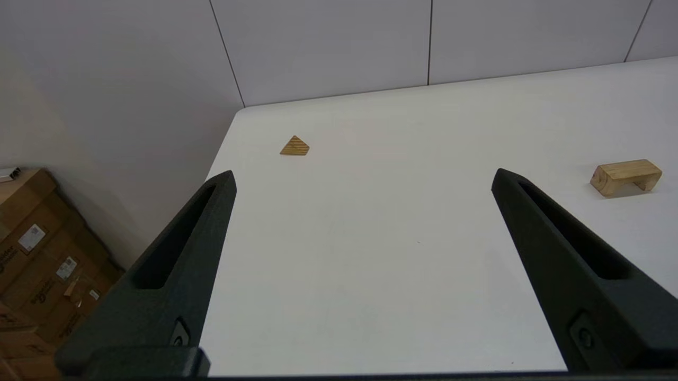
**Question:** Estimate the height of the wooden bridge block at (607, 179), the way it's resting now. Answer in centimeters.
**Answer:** 3.5 cm

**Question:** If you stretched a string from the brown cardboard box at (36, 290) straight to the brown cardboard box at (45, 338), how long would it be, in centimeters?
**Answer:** 13.2 cm

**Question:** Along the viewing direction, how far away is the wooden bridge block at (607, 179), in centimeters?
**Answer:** 41.9 cm

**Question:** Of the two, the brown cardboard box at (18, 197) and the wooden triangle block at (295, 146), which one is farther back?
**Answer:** the brown cardboard box

